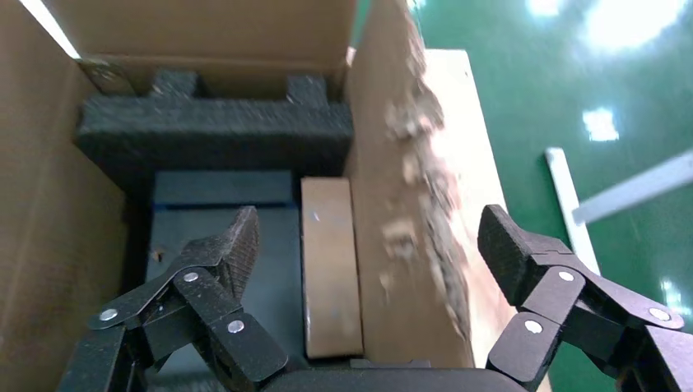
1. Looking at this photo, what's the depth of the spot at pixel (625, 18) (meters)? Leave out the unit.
1.510
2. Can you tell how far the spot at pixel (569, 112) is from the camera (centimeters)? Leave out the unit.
130.3
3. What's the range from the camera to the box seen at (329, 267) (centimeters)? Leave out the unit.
35.9
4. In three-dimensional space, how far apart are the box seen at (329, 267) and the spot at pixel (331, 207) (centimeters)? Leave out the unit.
6.2
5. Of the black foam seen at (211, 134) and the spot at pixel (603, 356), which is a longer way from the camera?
black foam seen at (211, 134)
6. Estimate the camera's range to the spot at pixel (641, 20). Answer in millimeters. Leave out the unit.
1520
